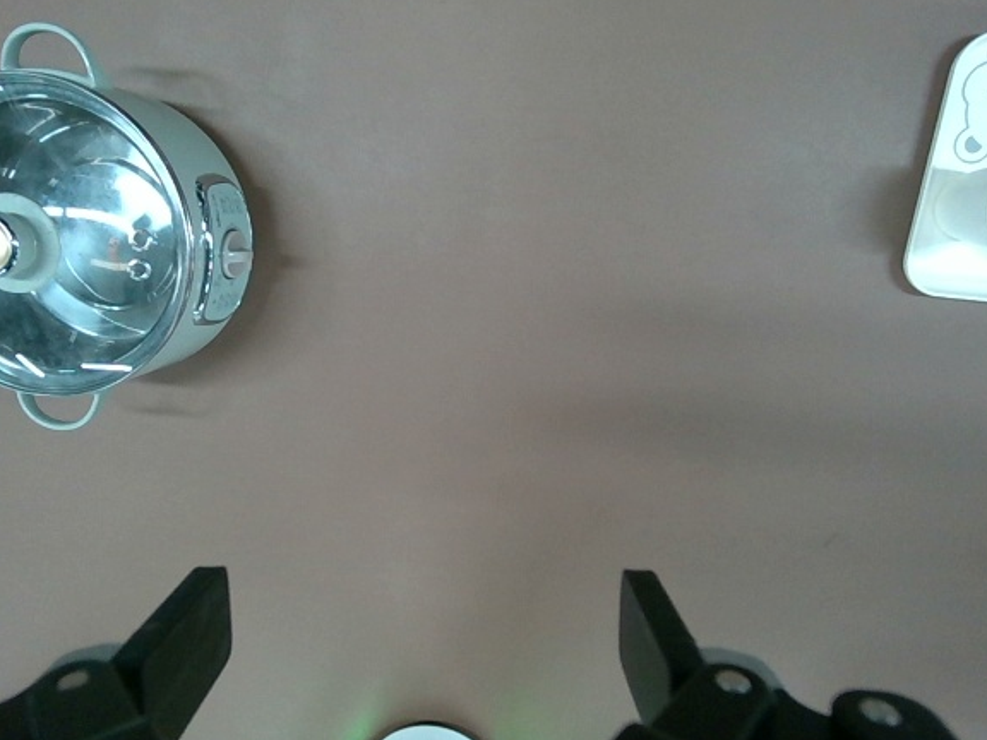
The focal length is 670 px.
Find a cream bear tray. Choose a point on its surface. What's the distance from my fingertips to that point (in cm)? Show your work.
Where the fingertips would meet: pixel (424, 606), depth ~ 16.4 cm
Cream bear tray: pixel (958, 249), depth ~ 57.9 cm
Ahead = object depth - fingertip depth = 57.9 - 16.4 = 41.5 cm
Right of the fingertips ~ 44.3 cm
Down from the fingertips ~ -15.5 cm
Distance = sqrt(ahead**2 + right**2 + down**2) = sqrt(41.5**2 + 44.3**2 + (-15.5)**2) = 62.6 cm
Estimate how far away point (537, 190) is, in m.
0.598
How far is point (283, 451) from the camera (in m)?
0.664
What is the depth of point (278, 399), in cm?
65.3
